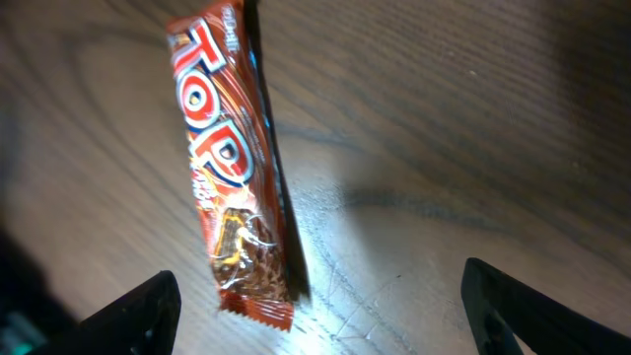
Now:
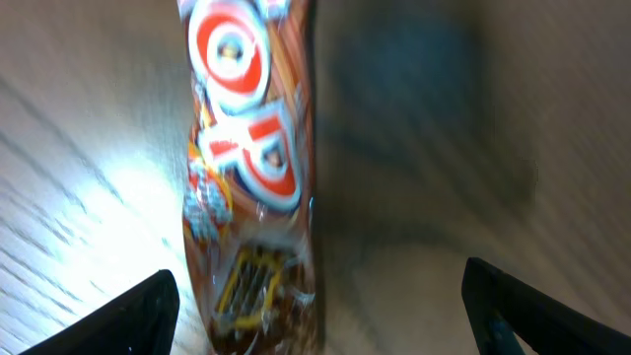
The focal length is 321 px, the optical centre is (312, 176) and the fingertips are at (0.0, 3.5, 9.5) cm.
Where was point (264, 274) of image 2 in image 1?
[236, 228]
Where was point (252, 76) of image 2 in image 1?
[209, 107]
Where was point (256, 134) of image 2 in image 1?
[211, 142]
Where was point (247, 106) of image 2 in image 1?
[208, 124]
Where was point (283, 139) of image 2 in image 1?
[233, 140]
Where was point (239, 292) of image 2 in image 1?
[225, 240]
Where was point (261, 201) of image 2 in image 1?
[227, 181]
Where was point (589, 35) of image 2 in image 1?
out of view
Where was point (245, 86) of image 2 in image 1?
[205, 113]
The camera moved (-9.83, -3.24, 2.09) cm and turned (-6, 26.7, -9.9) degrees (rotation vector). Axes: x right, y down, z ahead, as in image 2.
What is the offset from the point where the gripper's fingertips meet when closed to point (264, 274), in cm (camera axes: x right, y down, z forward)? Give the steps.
Match in image 1: (236, 228)
Lens distortion: small
With the camera's turn undone = (236, 228) rotated by (6, -26.7, 9.9) degrees = (37, 170)
Shift in x = 37 - 264 = -227 px
Pixels from centre = 37 - 312 = -275 px
Depth = (focal length * move right - pixels from centre * move ahead) / shift = (321 * (-9.83) - (-275) * 2.09) / (-227) = (-3155.43 - (-574.75)) / (-227) = -2580.68 / (-227) = 11.4 cm
Right of the camera = (x - centre x) * depth / focal length = (264 - 312) * 11.4 / 321 = -1.7 cm
Down from the camera = (y - centre y) * depth / focal length = (274 - 176) * 11.4 / 321 = 3.5 cm
From the fingertips = (right, down, depth) - fingertips = (-1.7, 3.5, 11.4) - (0.0, 3.5, 9.5) = (-1.7, 0.0, 1.9) cm
Is that point where the fingertips would close? no
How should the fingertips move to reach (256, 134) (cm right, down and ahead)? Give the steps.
Match in image 1: (211, 142)
Lens distortion: small
With the camera's turn undone = (211, 142) rotated by (6, -26.7, 9.9) degrees = (10, 51)
Shift in x = 10 - 256 = -246 px
Pixels from centre = 10 - 312 = -302 px
Depth = (focal length * move right - pixels from centre * move ahead) / shift = (321 * (-9.83) - (-302) * 2.09) / (-246) = (-3155.43 - (-631.18)) / (-246) = -2524.25 / (-246) = 10.3 cm
Right of the camera = (x - centre x) * depth / focal length = (256 - 312) * 10.3 / 321 = -1.8 cm
Down from the camera = (y - centre y) * depth / focal length = (134 - 176) * 10.3 / 321 = -1.3 cm
From the fingertips = (right, down, depth) - fingertips = (-1.8, -1.3, 10.3) - (0.0, 3.5, 9.5) = (-1.8, -4.8, 0.8) cm
Is that point where the fingertips would close? no
